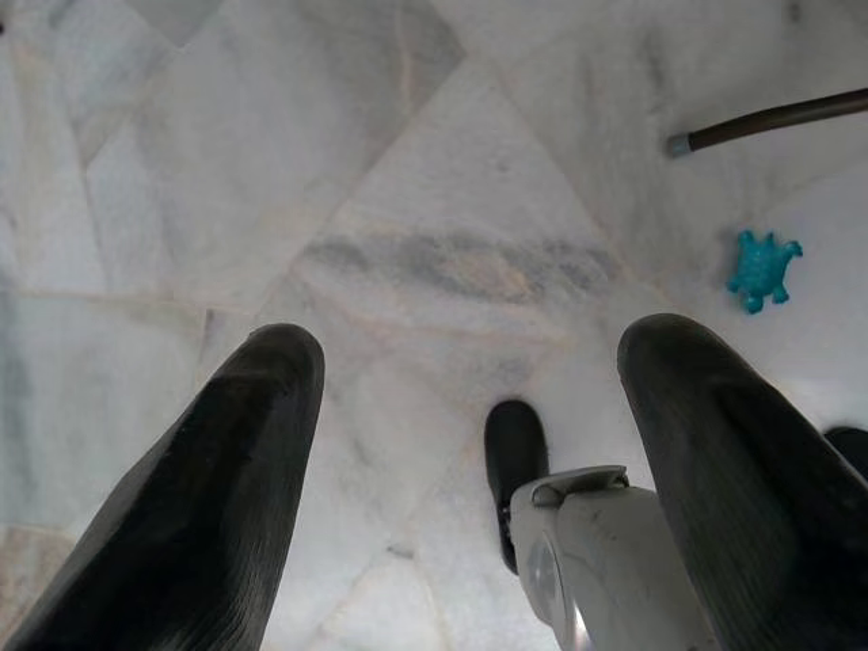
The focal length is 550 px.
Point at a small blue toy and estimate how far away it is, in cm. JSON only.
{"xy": [764, 261], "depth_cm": 60.2}
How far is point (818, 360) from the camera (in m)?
0.605
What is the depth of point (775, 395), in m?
0.071
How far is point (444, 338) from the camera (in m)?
0.658
